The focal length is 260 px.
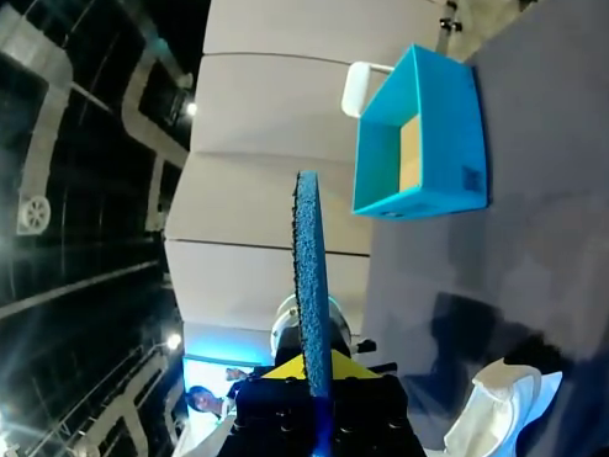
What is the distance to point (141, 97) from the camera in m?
3.85

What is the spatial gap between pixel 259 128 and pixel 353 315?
1527 mm

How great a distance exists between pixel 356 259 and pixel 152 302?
5314 mm

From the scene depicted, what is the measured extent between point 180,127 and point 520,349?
6420 millimetres

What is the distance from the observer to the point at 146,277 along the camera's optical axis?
4900 millimetres

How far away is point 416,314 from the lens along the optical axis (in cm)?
55.6

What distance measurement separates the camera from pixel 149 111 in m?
4.22

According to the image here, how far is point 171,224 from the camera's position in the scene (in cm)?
161.1

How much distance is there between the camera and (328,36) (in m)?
1.53

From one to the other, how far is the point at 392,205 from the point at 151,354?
6456 mm

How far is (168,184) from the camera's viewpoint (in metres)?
5.44

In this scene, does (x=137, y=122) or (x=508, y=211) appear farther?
(x=137, y=122)

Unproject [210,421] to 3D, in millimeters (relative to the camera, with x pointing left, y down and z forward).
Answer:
(861, 1630, 1672)

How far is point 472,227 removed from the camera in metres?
0.39

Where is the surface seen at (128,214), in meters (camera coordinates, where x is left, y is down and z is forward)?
(3.507, -0.365, 4.326)

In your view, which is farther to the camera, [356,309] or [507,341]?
[356,309]
